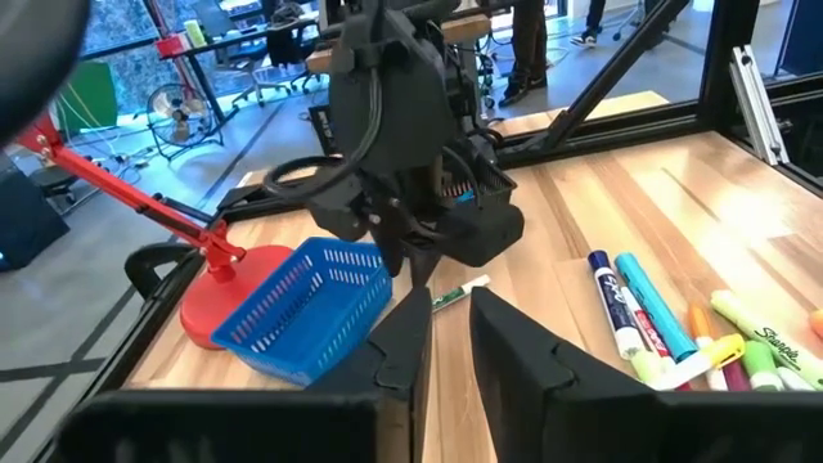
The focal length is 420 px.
Query: To come at the green marker at (795,358) from its side facing away from the gripper, should you approach it from its right or left, in the camera's view?
Result: right
Query: To blur out the green marker at (795,358) for privacy, which half of the image should I blur, left or right?
Result: right
